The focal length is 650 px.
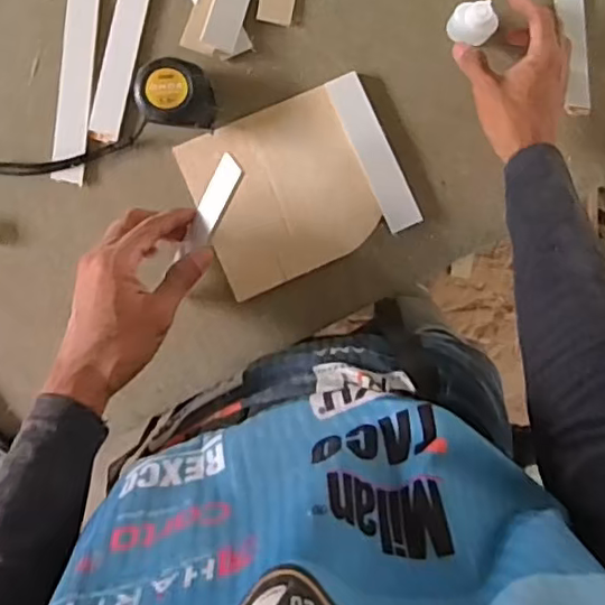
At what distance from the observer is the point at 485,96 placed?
499 mm

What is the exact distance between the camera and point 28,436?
472mm

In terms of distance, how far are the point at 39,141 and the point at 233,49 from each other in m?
0.187

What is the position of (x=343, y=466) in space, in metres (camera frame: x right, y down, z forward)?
(0.025, 0.086, 0.392)

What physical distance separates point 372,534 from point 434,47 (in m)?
0.407

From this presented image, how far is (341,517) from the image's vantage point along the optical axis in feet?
1.190

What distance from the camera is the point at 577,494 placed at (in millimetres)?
399

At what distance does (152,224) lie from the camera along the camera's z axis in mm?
519

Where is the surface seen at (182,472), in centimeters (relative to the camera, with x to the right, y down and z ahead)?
(-7.0, 9.7, 44.4)

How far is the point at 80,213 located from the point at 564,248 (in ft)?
1.341

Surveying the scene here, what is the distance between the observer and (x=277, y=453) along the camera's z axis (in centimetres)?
43.6

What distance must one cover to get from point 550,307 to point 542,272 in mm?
26

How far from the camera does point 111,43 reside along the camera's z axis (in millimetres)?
568

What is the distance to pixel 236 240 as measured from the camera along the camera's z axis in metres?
0.581

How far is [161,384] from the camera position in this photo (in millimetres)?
612

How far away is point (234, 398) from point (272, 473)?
11.2 centimetres

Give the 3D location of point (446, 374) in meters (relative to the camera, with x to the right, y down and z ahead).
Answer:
(0.108, 0.049, 0.494)

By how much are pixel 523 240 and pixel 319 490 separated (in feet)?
0.776
